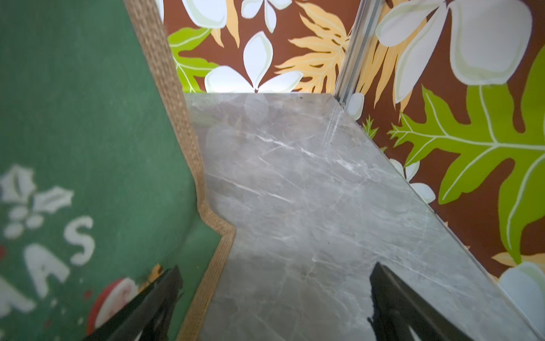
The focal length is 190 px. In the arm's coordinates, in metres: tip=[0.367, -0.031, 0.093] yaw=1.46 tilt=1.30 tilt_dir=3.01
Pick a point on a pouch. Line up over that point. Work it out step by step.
Pouch: pixel (88, 118)
Where the gripper would land: (263, 323)
Gap right in the image ~ -0.080 m
Gap up in the image ~ 0.033 m
Image right, in the arm's axes = (cos(yaw), sin(yaw)) = (cos(1.46), sin(1.46)) = (0.111, 0.994)
Image up, in the arm's axes = (-sin(yaw), cos(yaw)) = (-0.994, 0.111)
Move = gap right * image right + gap up * image up = -0.080 * (0.111, 0.994) + 0.033 * (-0.994, 0.111) = (-0.042, -0.076) m
Target = tip + move = (0.367, -0.031) + (-0.042, -0.076) = (0.325, -0.107) m
Distance to move = sqrt((-0.042)**2 + (-0.076)**2) = 0.087 m
Lined up to begin with (within 0.02 m)? 0.087 >= 0.02, so no
